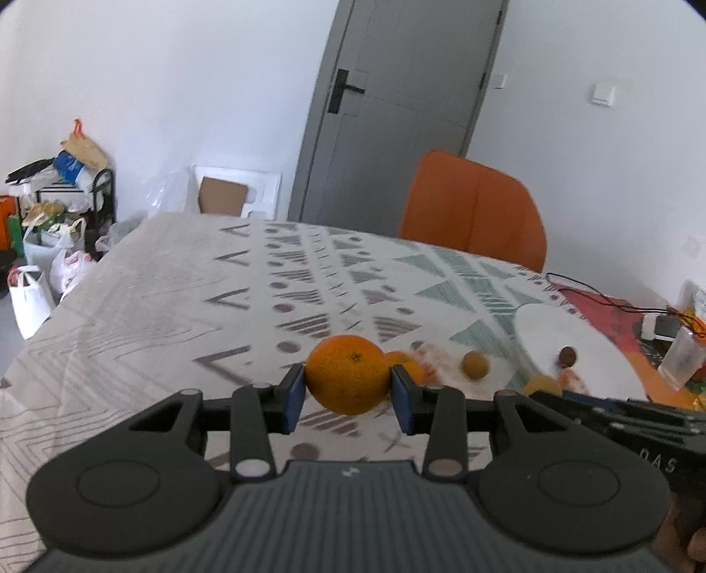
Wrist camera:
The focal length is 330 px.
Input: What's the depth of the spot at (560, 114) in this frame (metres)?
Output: About 0.99 metres
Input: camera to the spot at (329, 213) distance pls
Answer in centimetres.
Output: About 173 centimetres
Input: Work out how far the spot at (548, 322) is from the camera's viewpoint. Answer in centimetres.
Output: About 37 centimetres
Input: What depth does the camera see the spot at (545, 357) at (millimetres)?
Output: About 336 millimetres
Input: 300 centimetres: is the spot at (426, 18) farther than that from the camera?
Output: No
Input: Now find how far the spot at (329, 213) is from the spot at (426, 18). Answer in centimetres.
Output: About 123 centimetres
